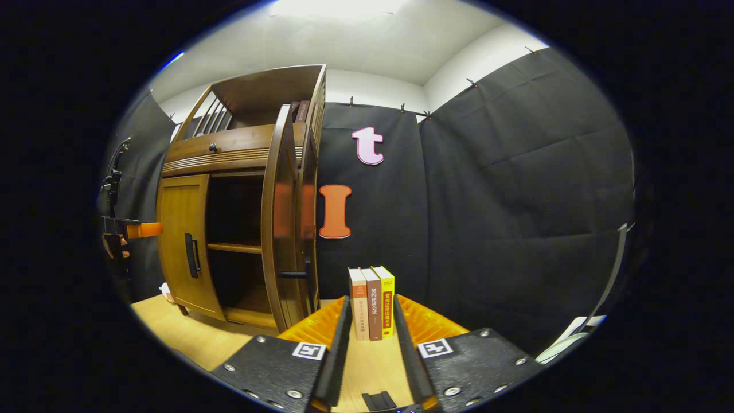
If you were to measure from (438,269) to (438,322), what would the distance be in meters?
0.999

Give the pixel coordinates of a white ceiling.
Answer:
(355, 40)

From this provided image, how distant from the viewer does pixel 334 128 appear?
101.2 centimetres

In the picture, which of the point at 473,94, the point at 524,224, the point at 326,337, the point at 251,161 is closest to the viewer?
the point at 326,337

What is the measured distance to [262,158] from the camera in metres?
0.390

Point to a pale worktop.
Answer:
(189, 338)

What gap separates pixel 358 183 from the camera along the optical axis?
1010 mm

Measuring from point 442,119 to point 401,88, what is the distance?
5.001ft

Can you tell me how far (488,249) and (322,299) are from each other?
909 mm

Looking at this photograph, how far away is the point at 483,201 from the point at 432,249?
1.536 feet

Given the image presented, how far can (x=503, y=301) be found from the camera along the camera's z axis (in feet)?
1.698

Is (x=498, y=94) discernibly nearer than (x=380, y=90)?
Yes

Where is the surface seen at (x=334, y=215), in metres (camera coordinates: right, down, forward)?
(-0.185, 0.029, 0.962)

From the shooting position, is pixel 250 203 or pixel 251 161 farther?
pixel 250 203

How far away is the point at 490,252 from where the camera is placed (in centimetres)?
65.3

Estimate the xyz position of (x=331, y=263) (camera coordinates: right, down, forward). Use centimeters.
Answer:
(-20.1, 32.3, 94.4)

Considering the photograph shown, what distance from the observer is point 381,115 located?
3.682 ft

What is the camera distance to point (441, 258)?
0.964m

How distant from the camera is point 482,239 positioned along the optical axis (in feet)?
2.325
